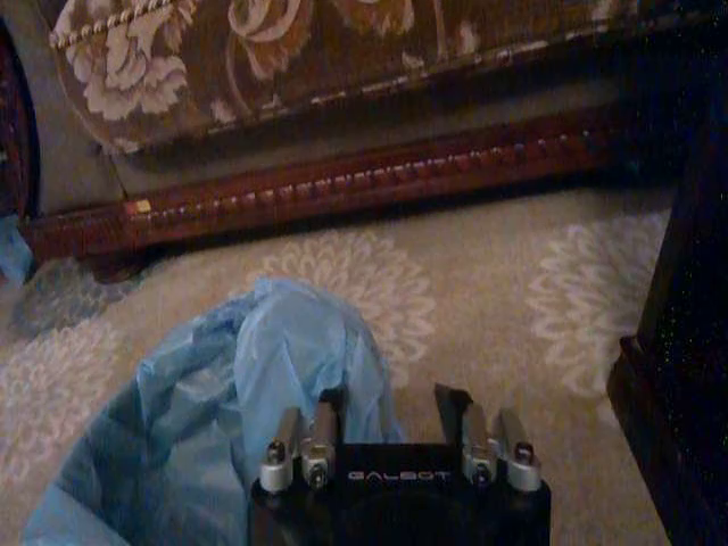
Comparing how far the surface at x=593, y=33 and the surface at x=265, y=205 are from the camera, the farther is the surface at x=265, y=205.
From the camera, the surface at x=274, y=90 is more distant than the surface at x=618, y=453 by 5 in.
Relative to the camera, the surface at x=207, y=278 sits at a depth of 33 in.
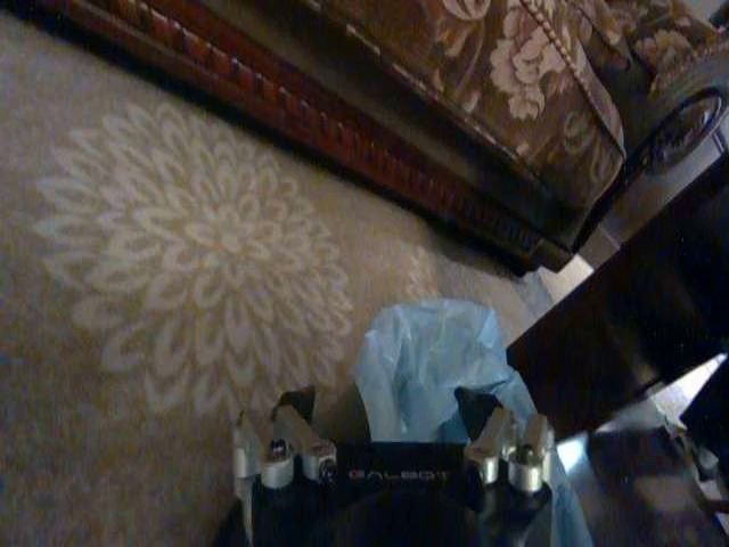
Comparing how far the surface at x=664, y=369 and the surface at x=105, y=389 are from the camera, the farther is the surface at x=664, y=369.
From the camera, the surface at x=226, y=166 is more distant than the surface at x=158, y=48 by 5 in.
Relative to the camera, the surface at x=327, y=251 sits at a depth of 27 in.
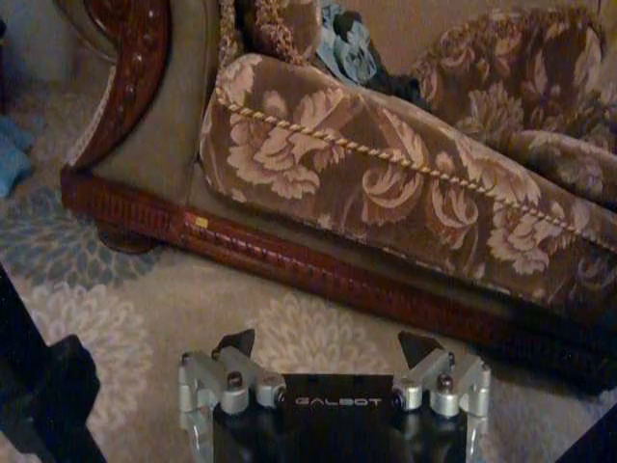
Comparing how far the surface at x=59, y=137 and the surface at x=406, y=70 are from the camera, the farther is the surface at x=406, y=70.
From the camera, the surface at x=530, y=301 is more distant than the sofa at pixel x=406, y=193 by 5 in.
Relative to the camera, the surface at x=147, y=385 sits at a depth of 24 in.
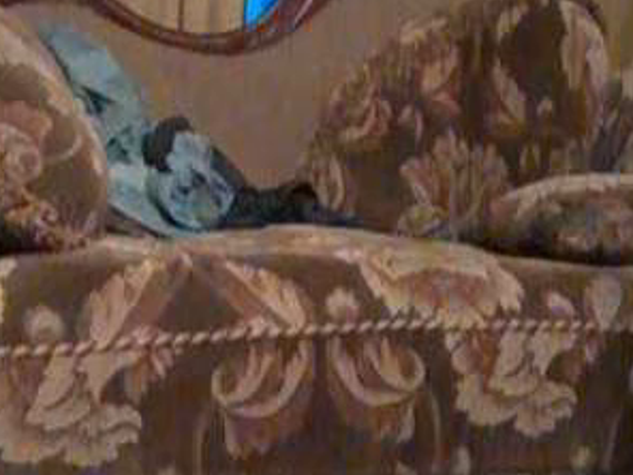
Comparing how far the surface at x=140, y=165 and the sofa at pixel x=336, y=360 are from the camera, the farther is the surface at x=140, y=165.
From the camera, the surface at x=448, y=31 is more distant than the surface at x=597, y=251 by 17 in.
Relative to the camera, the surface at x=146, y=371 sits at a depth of 33 in.
